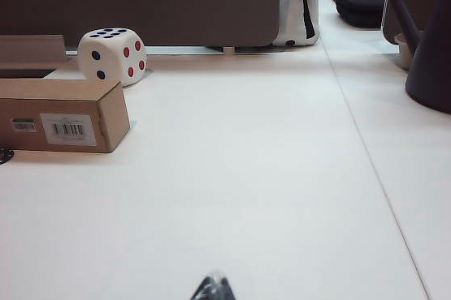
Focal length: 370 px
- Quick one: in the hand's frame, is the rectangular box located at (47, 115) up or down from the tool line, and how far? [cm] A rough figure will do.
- 12 centimetres down
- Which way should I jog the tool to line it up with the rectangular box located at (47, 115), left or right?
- Left
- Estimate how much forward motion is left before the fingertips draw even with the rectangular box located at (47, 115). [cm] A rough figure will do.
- Approximately 30 centimetres
